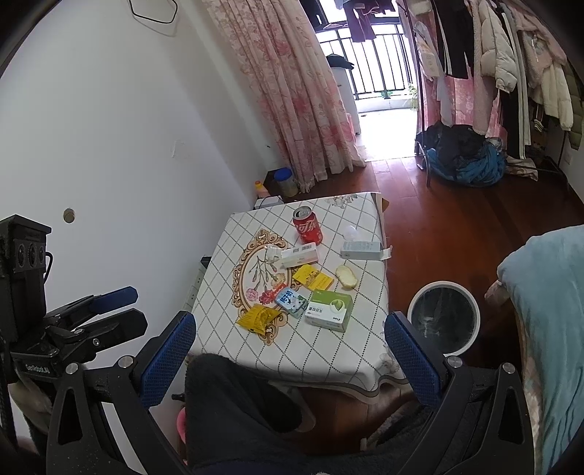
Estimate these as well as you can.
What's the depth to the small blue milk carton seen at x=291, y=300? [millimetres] 510 millimetres
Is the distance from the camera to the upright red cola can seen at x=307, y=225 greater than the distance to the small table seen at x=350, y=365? yes
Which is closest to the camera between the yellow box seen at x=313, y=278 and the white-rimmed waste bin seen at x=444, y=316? the yellow box
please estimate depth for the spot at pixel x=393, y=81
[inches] 78.8 inches
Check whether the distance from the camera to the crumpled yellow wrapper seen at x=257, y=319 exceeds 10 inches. yes
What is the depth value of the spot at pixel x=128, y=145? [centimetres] 60.9 centimetres
